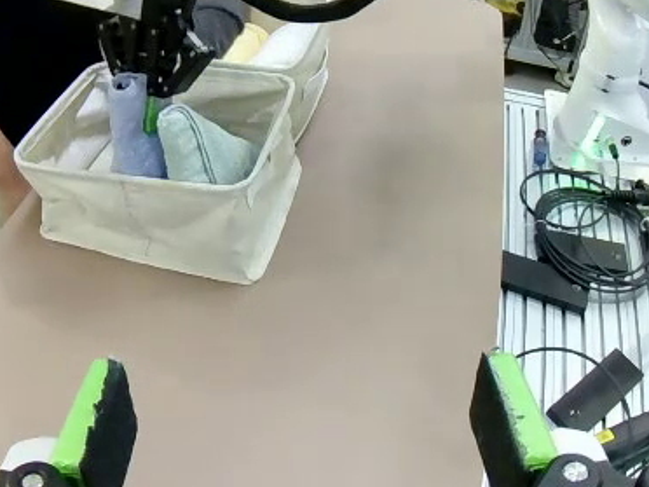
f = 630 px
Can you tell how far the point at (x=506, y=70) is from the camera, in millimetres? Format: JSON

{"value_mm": 2789}

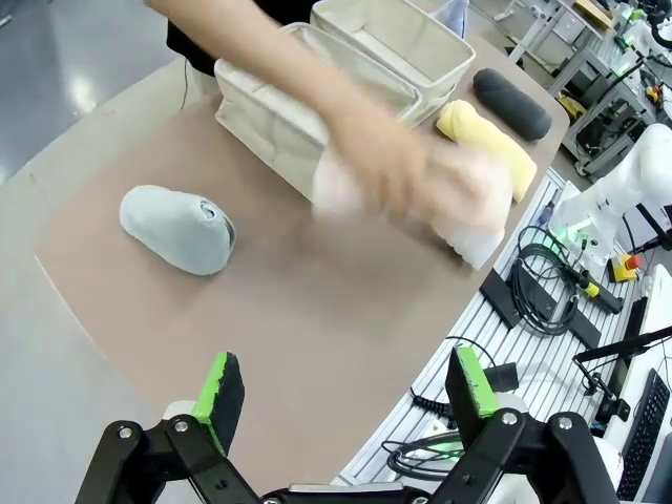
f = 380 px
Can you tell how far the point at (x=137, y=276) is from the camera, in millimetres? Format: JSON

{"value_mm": 498}

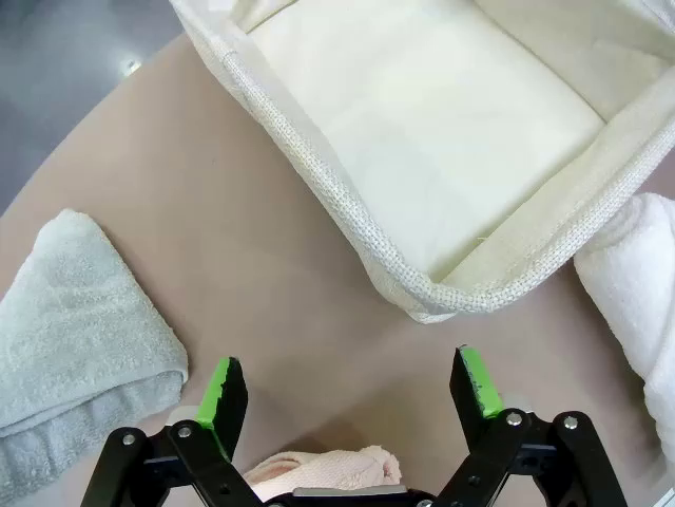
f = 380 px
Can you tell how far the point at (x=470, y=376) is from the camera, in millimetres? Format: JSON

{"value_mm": 116}

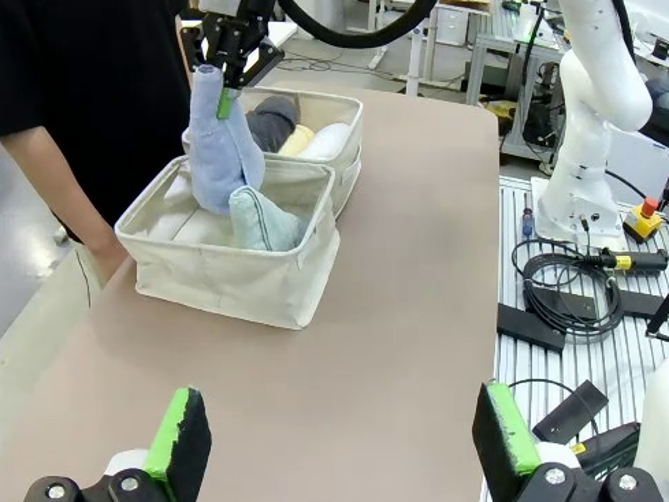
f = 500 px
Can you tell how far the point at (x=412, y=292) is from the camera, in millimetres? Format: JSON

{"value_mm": 739}

